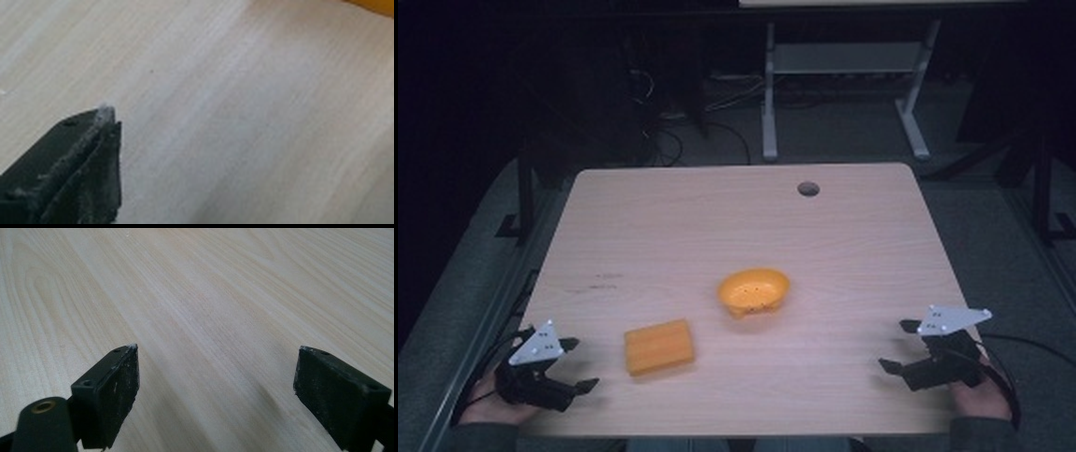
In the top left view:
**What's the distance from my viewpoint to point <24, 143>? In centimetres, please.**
15.1 centimetres or so.

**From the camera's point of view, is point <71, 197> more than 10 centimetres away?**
No

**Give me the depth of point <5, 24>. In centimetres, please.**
Looks like 16.9 centimetres.

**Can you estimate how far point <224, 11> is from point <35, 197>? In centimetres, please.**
I get 10.4 centimetres.

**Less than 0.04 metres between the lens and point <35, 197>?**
No

